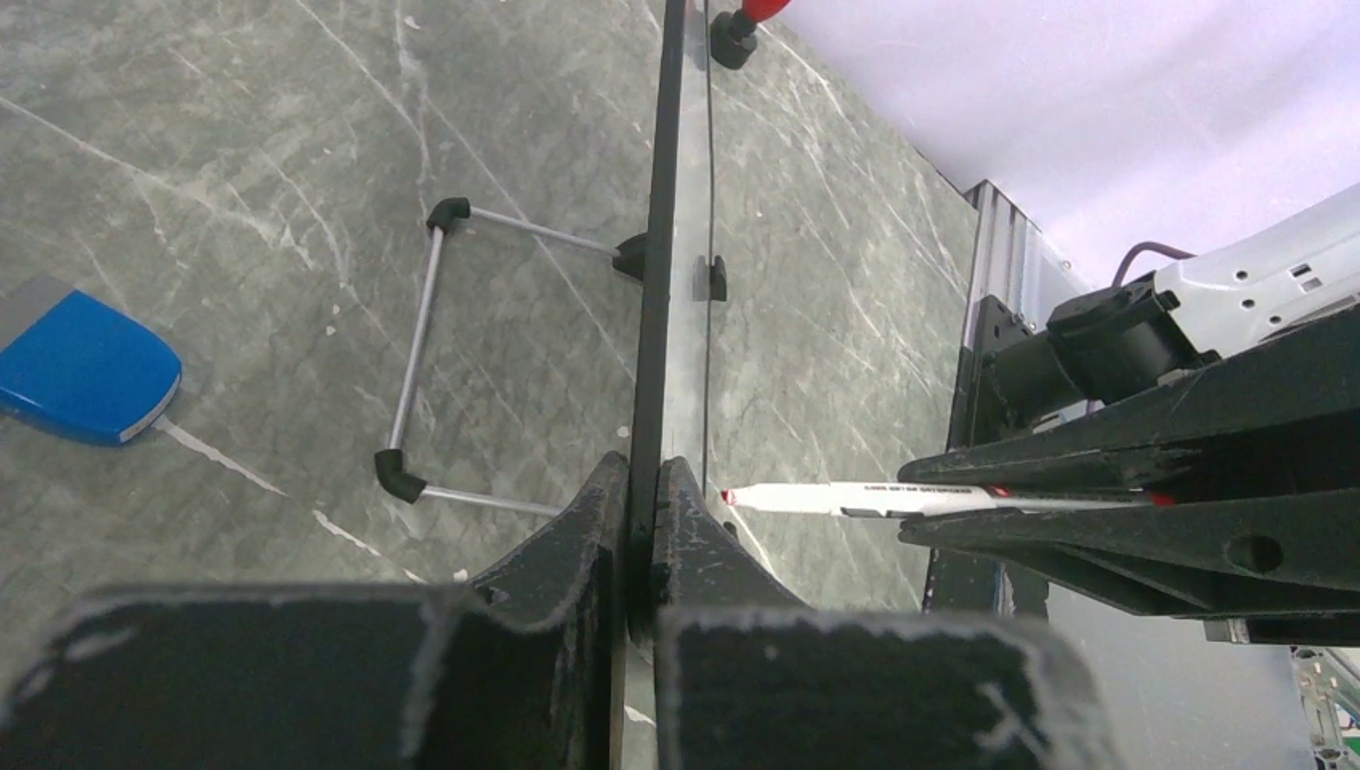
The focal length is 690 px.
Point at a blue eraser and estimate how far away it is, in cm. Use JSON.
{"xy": [87, 364], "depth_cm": 22.9}
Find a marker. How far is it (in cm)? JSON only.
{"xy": [866, 501], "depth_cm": 19.3}
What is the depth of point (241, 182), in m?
0.302
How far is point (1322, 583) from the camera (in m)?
0.139
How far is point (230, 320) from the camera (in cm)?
27.7
